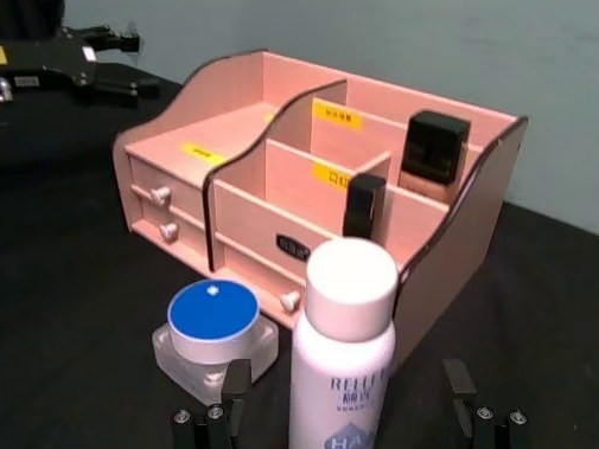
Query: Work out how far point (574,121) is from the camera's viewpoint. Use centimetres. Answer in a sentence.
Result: From where the picture was taken, point (574,121) is about 46.0 centimetres away.
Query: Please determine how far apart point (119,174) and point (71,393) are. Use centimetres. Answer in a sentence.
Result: Point (71,393) lies at a distance from point (119,174) of about 18.9 centimetres.
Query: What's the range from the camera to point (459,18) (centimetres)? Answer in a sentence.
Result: Point (459,18) is at a depth of 49.1 centimetres.
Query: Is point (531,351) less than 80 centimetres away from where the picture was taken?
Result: Yep.
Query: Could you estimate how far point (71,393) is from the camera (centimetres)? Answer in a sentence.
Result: The camera is separated from point (71,393) by 29.1 centimetres.
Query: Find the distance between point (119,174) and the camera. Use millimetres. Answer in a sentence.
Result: Along the camera's viewing axis, point (119,174) is 409 millimetres out.
